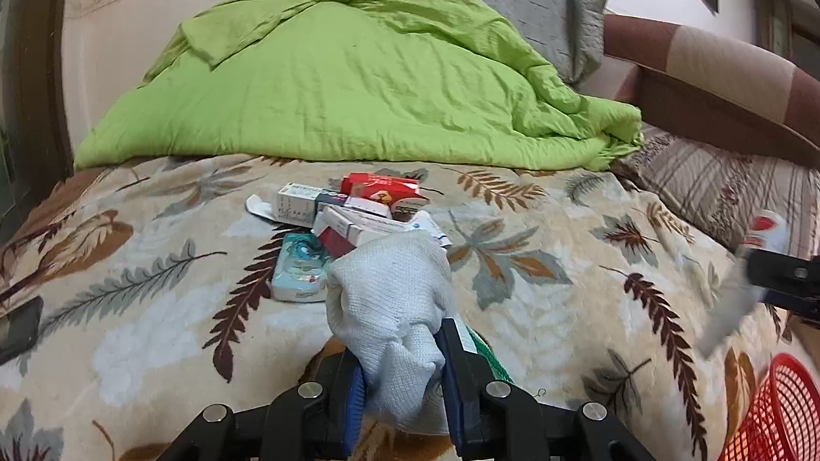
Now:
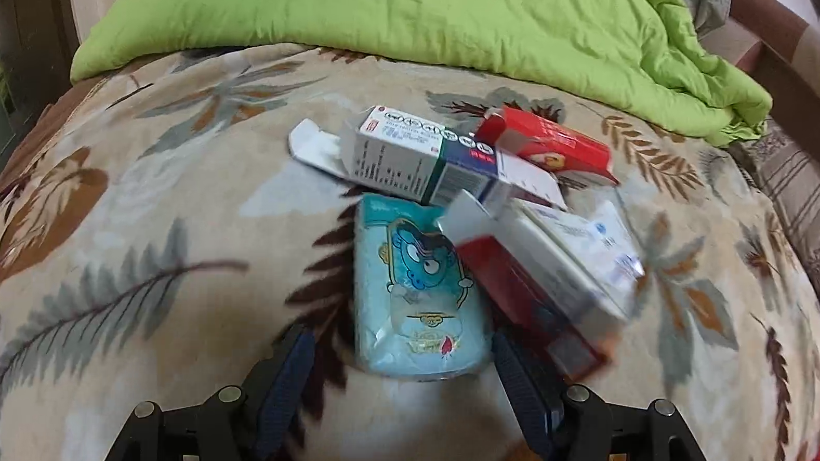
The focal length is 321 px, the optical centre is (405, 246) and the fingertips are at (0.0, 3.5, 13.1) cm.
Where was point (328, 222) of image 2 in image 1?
[266, 240]
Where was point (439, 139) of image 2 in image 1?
[317, 193]
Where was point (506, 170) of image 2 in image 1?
[351, 202]
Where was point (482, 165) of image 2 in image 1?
[336, 201]
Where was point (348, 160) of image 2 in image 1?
[275, 211]
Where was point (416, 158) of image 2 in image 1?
[305, 202]
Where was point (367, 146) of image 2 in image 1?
[282, 200]
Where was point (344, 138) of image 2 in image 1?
[273, 201]
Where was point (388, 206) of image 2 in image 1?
[298, 234]
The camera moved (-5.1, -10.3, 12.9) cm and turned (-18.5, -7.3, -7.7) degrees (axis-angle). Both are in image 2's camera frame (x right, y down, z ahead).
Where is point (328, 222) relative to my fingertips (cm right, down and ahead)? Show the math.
Same point in image 1: (266, 240)
Lens distortion: small
Corrected for the turn = (266, 240) rotated by (18.5, 7.3, 7.7) degrees = (314, 118)
Parallax in y = 118 − 222 = -104 px
Pixels from centre = 118 − 246 = -128 px
Depth = (focal length × move down − pixels from centre × move ahead) ÷ parallax = (321 × (-10.3) − (-128) × 12.9) ÷ (-104) = (-3306.3 − (-1651.2)) ÷ (-104) = -1655.1 ÷ (-104) = 15.9 cm
Right of the camera = (x − centre x) × depth ÷ focal length = (328 − 405) × 15.9 ÷ 321 = -3.8 cm
Down from the camera = (y − centre y) × depth ÷ focal length = (222 − 246) × 15.9 ÷ 321 = -1.2 cm
From the fingertips = (right, down, depth) − fingertips = (-3.8, -1.2, 15.9) − (0.0, 3.5, 13.1) = (-3.8, -4.7, 2.8) cm
Between the fingers? no
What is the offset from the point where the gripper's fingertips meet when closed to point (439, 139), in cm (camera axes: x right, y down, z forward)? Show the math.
Same point in image 1: (317, 193)
Lens distortion: too large to triangulate
Depth by eye ≈ 14.9 cm
Right of the camera ≈ 1.7 cm
Down from the camera ≈ -5.2 cm
From the fingertips = (right, down, depth) − fingertips = (1.7, -5.2, 14.9) − (0.0, 3.5, 13.1) = (1.7, -8.7, 1.8) cm
Between the fingers? no
